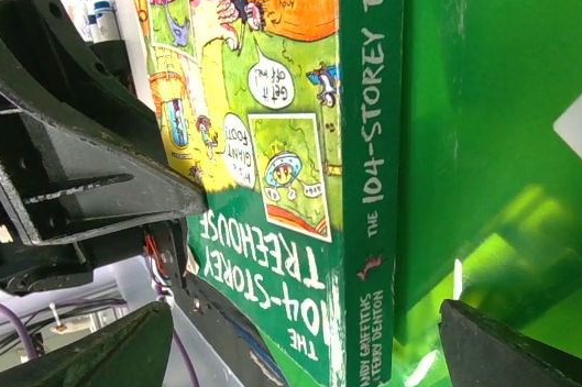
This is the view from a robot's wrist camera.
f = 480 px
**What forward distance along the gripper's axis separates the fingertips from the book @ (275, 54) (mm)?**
54mm

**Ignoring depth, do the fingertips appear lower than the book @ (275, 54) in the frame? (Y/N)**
Y

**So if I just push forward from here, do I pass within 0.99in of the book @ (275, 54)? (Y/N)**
N

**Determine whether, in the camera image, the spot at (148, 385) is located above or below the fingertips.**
below

